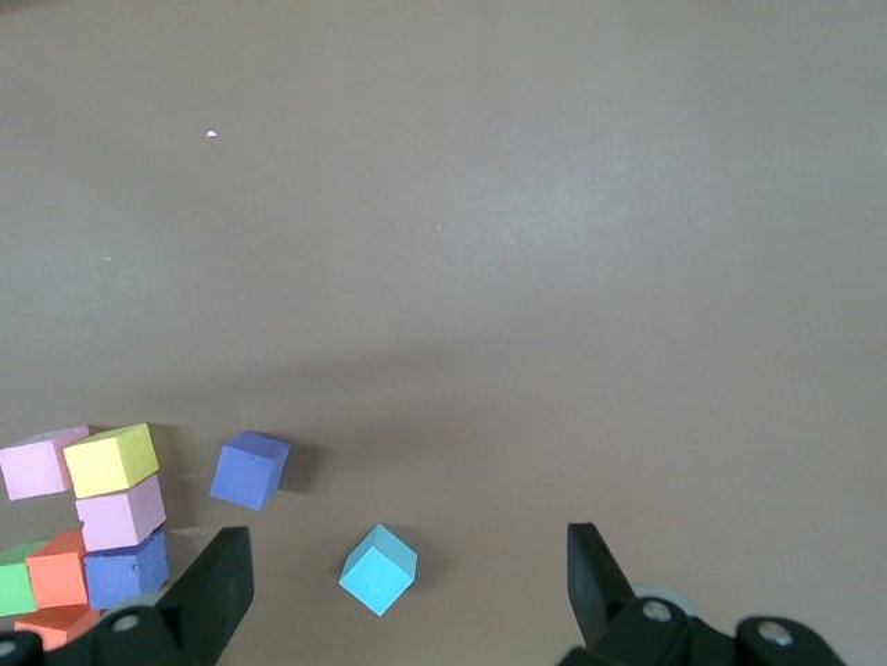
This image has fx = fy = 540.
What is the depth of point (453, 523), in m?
0.640
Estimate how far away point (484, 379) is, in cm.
61.9
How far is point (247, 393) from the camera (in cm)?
62.8
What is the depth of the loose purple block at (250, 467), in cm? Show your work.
True size ~ 8.0 cm
Endpoints: (239, 504), (261, 433)
Size in the image = sqrt((261 - 239)**2 + (504 - 433)**2) = 74 px
Depth = focal length * true size / size in the image = 540 * 8.0 / 74 = 58.4 cm
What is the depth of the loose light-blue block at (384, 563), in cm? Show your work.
True size ~ 7.7 cm
Endpoints: (357, 598), (402, 542)
Size in the image = sqrt((402 - 357)**2 + (598 - 542)**2) = 72 px
Depth = focal length * true size / size in the image = 540 * 7.7 / 72 = 57.8 cm
